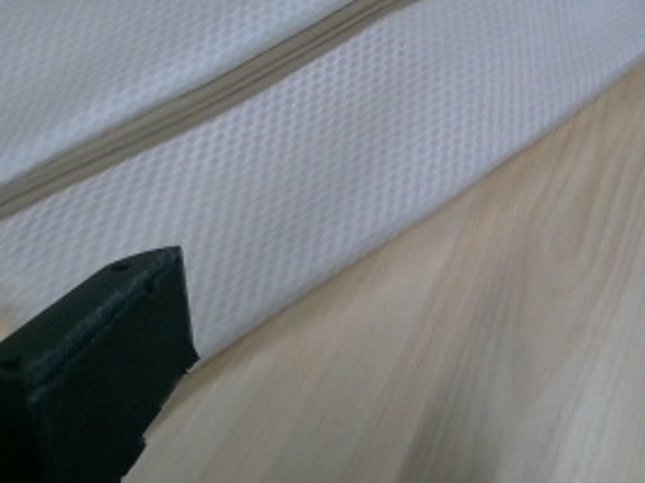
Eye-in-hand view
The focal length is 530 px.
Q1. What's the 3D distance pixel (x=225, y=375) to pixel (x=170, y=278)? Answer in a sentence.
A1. They're about 6.8 cm apart.

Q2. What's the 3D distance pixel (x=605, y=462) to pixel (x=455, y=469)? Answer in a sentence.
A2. They're about 4.2 cm apart.

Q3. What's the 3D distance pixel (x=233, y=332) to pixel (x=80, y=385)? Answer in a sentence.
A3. They're about 8.6 cm apart.

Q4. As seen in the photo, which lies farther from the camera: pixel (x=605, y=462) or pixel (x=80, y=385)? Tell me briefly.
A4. Pixel (x=605, y=462), by depth.

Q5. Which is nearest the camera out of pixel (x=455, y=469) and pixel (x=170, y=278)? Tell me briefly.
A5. Looks like pixel (x=170, y=278).

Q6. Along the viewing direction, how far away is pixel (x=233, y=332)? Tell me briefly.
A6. Depth: 15.2 cm.

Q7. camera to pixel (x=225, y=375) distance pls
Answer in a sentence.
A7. I'd estimate 14.6 cm.

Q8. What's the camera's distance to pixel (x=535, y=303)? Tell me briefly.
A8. Maybe 15.8 cm.

